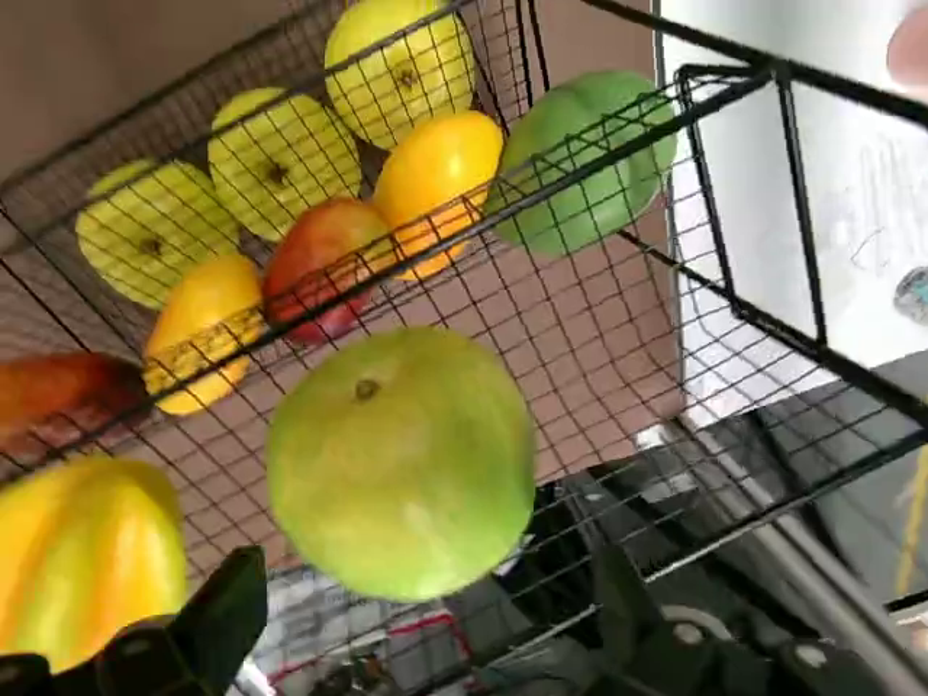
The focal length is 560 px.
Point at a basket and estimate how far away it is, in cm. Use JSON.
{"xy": [624, 337], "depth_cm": 64.4}
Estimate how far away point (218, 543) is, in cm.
63.0
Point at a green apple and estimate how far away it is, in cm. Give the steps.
Position in the image: (287, 158)
Endpoints: (218, 191), (338, 120)
Apparent size = √((338 − 218)² + (191 − 120)²) = 139 px
True size ≈ 10.0 cm
Distance = focal length × true size ÷ apparent size = 560 × 10.0 ÷ 139 = 40.3 cm
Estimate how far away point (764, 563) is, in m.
0.543
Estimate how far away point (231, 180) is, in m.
0.397
